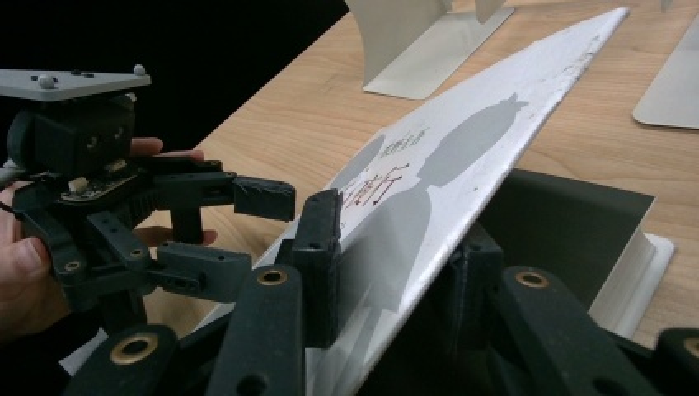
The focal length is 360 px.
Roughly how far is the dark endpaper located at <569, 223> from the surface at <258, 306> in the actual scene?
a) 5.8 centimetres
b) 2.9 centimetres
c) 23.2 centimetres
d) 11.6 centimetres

d

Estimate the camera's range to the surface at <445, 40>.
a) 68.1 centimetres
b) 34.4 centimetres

b

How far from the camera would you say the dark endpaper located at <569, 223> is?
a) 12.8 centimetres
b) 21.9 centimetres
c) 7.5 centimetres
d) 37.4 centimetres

a

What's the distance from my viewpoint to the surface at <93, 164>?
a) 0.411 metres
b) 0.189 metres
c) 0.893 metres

b

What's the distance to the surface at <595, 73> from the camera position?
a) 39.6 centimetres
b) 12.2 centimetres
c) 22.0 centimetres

c

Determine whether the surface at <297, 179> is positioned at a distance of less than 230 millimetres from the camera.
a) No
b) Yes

a

